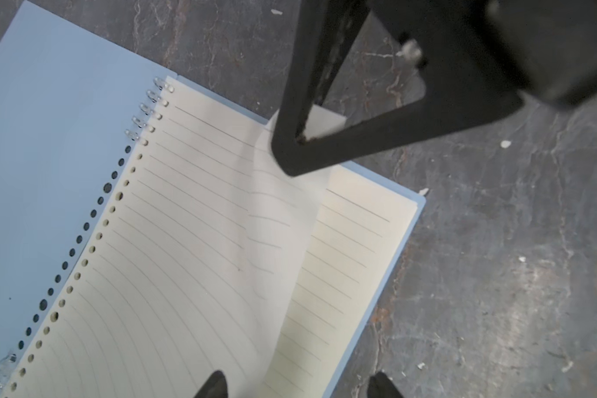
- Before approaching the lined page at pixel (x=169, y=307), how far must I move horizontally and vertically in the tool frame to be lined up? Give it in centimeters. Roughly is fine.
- Go 8 cm to the left and 4 cm down.
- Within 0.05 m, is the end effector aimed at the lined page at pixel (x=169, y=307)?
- No
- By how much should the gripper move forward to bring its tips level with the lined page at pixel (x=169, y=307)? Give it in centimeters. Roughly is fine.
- 8 cm along the approach axis.
